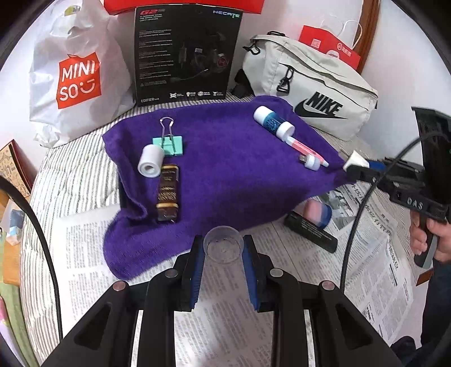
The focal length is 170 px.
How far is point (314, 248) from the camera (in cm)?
18.2
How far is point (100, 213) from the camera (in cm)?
16.8
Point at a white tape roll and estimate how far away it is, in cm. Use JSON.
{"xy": [151, 161], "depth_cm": 18.5}
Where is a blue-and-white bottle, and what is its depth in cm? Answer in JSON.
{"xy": [272, 122], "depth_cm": 28.0}
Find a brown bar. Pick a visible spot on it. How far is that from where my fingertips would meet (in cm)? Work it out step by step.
Where the fingertips would meet: pixel (222, 241), depth: about 13.1 cm
Brown bar: pixel (168, 196), depth: about 18.0 cm
Ahead = object depth - fingertip depth = 18.0 - 13.1 = 4.9 cm
Right of the fingertips: about -5.8 cm
Down from the fingertips: about -3.4 cm
Distance = sqrt(ahead^2 + right^2 + down^2) = sqrt(4.9^2 + (-5.8)^2 + (-3.4)^2) = 8.3 cm
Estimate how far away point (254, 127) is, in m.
0.303
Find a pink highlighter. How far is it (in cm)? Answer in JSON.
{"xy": [303, 148], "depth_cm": 27.4}
